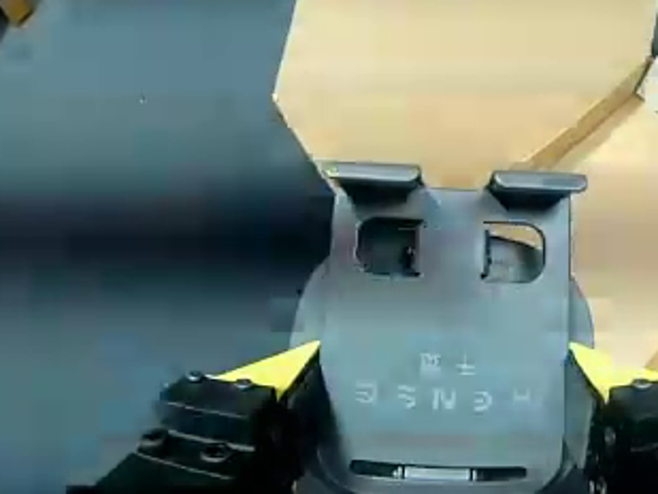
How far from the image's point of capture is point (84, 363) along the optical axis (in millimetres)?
287

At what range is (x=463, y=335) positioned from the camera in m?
0.09

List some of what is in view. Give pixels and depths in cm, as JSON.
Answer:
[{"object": "phone stand", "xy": [448, 369], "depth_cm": 9.1}]

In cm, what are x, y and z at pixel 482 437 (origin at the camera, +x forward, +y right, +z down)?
(8.9, 3.1, 4.3)

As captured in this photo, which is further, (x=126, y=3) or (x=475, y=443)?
(x=126, y=3)

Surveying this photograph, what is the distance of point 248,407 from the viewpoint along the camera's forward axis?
0.265ft

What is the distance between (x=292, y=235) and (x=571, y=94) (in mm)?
185

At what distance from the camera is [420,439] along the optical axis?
0.09 meters

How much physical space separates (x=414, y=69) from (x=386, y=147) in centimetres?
4.0

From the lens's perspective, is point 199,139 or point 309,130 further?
point 199,139

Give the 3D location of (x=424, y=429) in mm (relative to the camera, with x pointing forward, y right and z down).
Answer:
(91, 19, 40)

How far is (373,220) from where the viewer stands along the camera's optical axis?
100 mm

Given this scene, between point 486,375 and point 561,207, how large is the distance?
43 mm

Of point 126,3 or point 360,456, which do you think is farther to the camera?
point 126,3

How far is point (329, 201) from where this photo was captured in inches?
10.99

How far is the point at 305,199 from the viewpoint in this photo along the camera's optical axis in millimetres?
283

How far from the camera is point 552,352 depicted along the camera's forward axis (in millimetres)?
90

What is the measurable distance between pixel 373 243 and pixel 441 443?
1.88 inches
